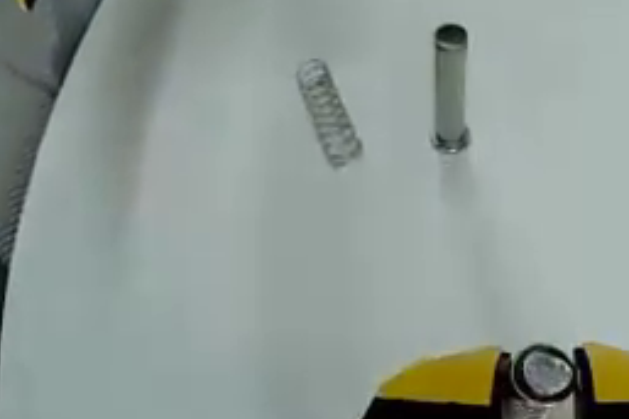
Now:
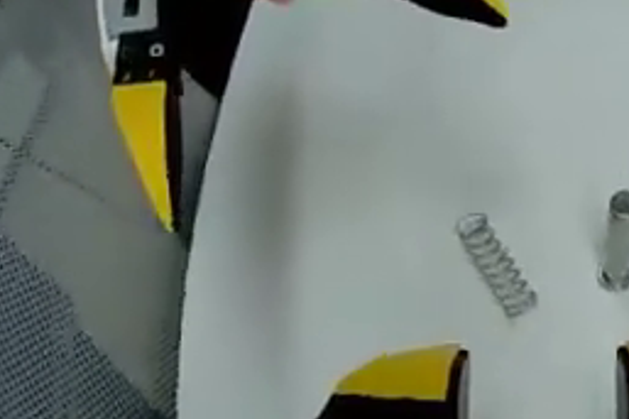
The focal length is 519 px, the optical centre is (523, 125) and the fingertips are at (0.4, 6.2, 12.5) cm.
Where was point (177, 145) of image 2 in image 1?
out of view
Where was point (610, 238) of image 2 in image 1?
[438, 82]
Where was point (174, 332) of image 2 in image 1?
[26, 169]
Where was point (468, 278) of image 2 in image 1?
[302, 127]
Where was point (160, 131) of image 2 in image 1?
out of view
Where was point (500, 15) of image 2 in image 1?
out of view
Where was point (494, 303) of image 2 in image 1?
[321, 152]
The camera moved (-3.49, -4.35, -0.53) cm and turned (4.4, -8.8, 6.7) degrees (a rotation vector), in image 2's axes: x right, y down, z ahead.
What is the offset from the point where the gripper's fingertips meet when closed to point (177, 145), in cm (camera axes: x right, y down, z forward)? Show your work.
In image 1: out of view, so can't triangulate
Estimated depth ≈ 14.3 cm
Right of the camera ≈ -11.4 cm
Down from the camera ≈ 0.7 cm
Offset = (right, down, depth) - fingertips = (-11.4, 0.7, 14.3) - (0.4, 6.2, 12.5) = (-11.8, -5.5, 1.8) cm
Between the fingers? no
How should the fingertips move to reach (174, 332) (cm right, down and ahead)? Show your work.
In image 1: (26, 169)
Lens distortion: too large to triangulate
Estimated depth ≈ 22.8 cm
Right of the camera ≈ -19.8 cm
Down from the camera ≈ 11.7 cm
Offset = (right, down, depth) - fingertips = (-19.8, 11.7, 22.8) - (0.4, 6.2, 12.5) = (-20.2, 5.5, 10.3) cm
Between the fingers? no
